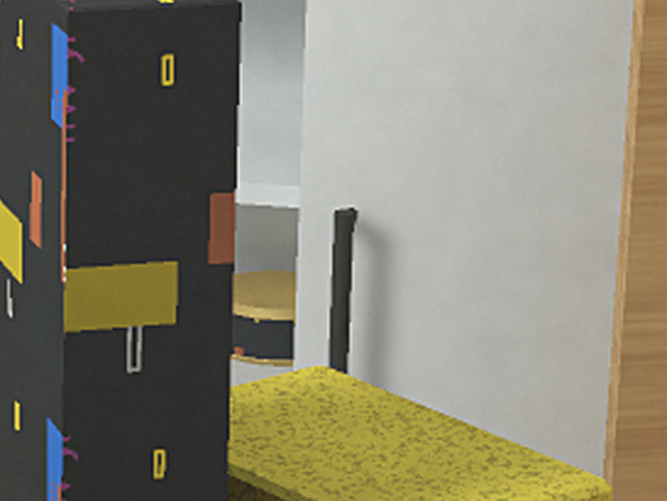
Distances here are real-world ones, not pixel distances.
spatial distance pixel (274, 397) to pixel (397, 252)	1005 millimeters.
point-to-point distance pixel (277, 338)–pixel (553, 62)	272 millimeters.
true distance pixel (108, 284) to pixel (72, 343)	16 millimeters.
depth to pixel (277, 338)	2062 millimeters.
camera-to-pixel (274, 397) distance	933 millimeters.
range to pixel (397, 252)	1935 millimeters.
